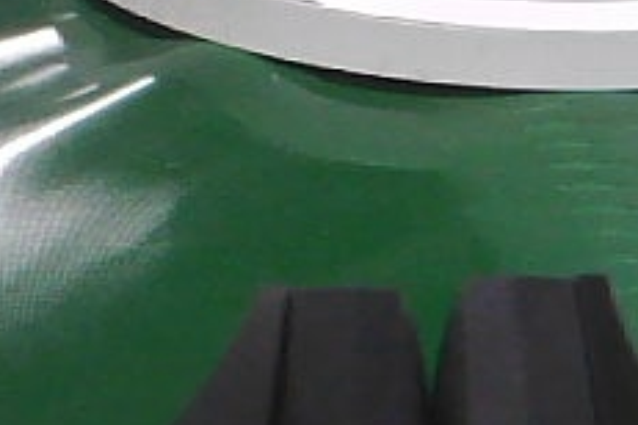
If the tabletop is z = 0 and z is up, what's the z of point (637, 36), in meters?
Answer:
0.031m
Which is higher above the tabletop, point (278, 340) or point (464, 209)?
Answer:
point (278, 340)
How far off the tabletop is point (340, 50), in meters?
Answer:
0.016m
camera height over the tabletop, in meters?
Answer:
0.248m
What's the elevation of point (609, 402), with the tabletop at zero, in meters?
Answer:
0.188m
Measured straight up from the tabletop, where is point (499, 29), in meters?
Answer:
0.034m
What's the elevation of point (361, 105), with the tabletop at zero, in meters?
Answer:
0.000m
